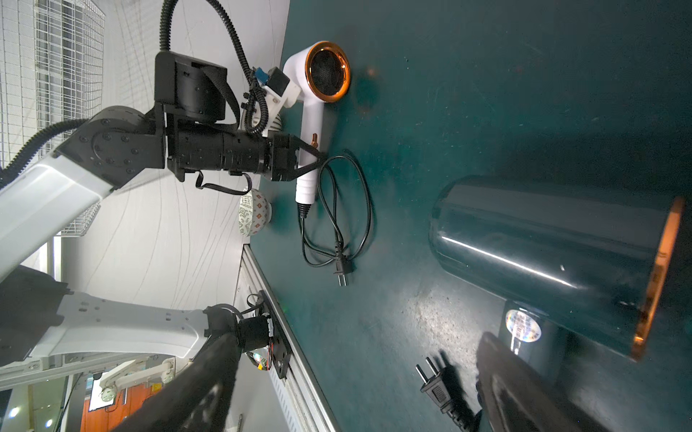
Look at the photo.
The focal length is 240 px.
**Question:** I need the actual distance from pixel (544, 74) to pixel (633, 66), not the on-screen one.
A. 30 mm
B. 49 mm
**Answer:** B.

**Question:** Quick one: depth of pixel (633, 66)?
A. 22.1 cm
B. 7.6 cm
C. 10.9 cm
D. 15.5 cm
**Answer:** D.

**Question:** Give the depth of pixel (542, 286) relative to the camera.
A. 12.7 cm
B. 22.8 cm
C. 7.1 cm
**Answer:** A.

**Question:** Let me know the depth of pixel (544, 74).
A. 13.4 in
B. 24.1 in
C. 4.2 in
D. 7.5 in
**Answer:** D.

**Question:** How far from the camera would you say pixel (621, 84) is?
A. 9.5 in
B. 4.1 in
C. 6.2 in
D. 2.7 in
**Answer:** C.

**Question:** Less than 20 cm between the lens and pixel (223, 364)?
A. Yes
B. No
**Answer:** A.

